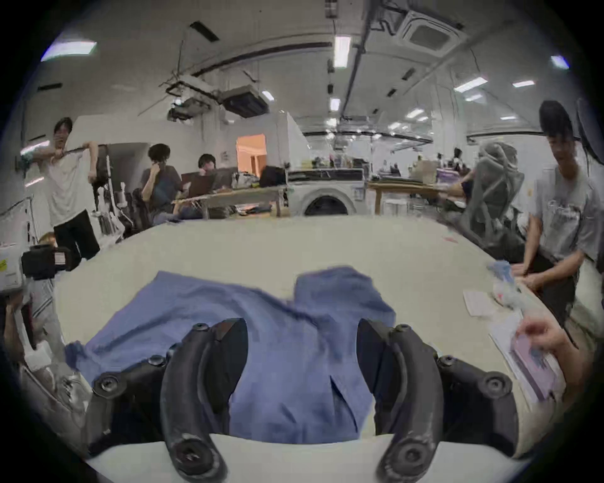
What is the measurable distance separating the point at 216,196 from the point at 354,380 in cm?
139.8

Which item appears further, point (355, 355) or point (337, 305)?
point (337, 305)

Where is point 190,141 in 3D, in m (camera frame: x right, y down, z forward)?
(-3.742, -3.353, 4.616)

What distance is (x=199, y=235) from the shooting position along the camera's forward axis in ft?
2.767

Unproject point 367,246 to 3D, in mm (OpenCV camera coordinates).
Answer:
(230, 17, 603)

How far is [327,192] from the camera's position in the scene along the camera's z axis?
1.304 m

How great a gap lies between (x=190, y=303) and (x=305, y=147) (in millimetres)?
8188

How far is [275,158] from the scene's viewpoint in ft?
18.855

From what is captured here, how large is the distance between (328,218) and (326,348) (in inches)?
32.67

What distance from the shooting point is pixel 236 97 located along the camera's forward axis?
378.0 cm

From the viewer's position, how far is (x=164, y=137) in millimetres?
3602

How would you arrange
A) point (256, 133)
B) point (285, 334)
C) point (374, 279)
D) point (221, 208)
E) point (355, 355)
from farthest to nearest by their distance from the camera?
1. point (256, 133)
2. point (221, 208)
3. point (374, 279)
4. point (285, 334)
5. point (355, 355)

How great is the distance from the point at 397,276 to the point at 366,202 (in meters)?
1.005

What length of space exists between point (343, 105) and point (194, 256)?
7784mm

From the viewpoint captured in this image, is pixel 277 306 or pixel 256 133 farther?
pixel 256 133

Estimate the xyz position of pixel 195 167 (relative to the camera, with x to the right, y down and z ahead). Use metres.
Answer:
(-3.614, -2.517, 5.029)

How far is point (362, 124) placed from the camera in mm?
6694

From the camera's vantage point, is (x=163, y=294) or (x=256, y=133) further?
(x=256, y=133)

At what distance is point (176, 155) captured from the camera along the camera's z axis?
13.682 feet

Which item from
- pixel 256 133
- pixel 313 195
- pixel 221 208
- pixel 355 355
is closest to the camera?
pixel 355 355

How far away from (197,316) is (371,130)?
29.468ft

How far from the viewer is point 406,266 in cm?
45.3

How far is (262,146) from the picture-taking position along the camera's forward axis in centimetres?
566.0
